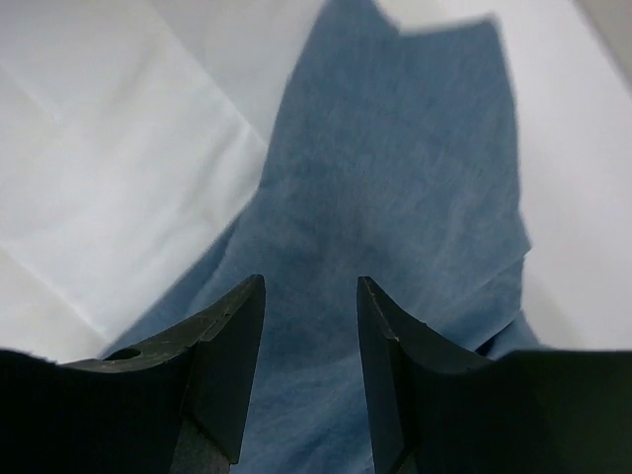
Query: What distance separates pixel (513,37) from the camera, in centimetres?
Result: 32.8 cm.
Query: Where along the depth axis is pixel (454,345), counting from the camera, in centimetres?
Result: 8.2 cm.
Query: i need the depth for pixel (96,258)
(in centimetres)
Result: 19.4 cm.
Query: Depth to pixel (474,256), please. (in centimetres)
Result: 27.1 cm.
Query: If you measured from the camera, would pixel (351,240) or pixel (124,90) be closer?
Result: Pixel (124,90).
